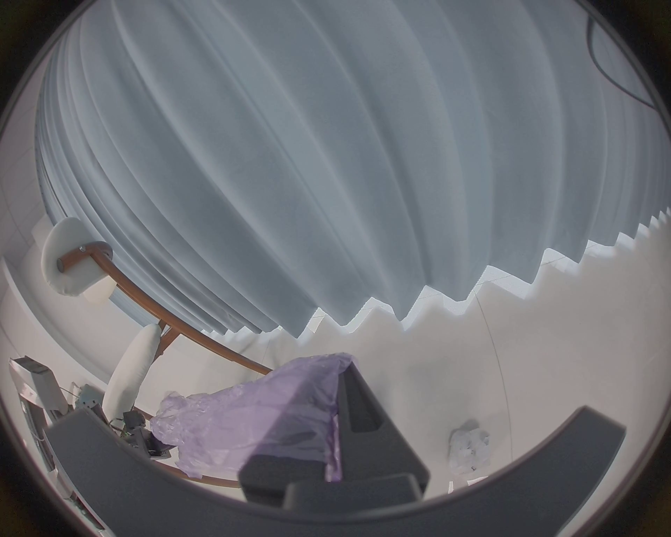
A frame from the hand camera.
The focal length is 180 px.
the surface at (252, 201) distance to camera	321 mm
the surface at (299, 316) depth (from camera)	624 mm
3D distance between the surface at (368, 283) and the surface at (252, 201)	360 mm
